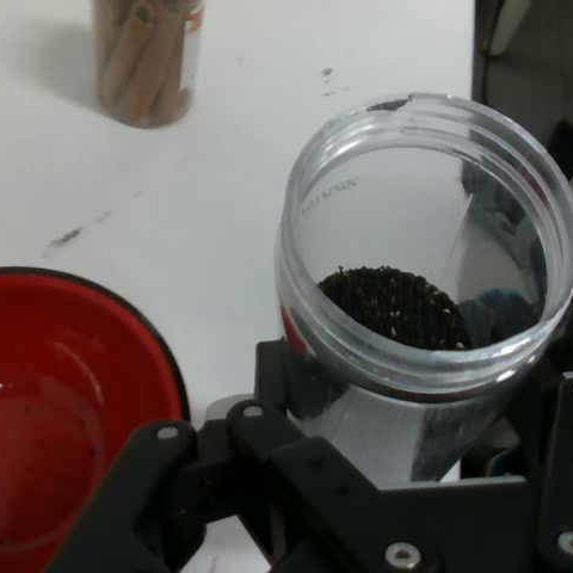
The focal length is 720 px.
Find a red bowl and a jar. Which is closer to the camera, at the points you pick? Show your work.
Red bowl: at (28, 370), depth ≈ 36.0 cm
Jar: at (147, 38), depth ≈ 39.6 cm
Comparison: 36.0 < 39.6
Closer: red bowl
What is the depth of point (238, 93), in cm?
48.7
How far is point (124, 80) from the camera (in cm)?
43.0
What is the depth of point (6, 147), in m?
0.43
